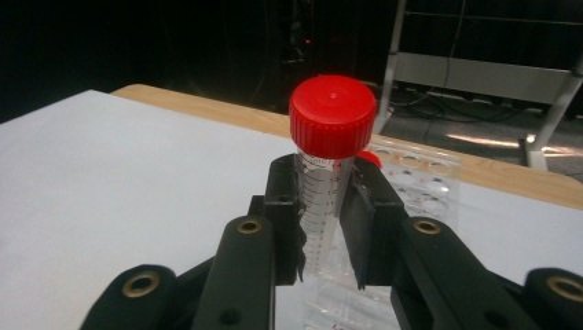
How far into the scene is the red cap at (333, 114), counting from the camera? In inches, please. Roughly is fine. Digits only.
2

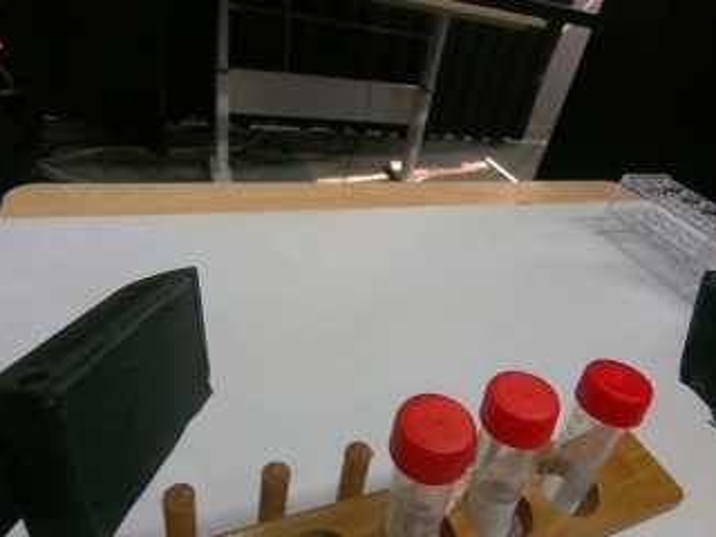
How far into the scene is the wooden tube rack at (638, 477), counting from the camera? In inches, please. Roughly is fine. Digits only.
7

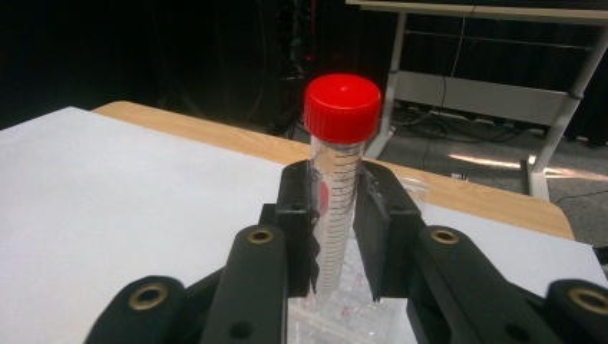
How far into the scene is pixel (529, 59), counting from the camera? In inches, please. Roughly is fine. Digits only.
61

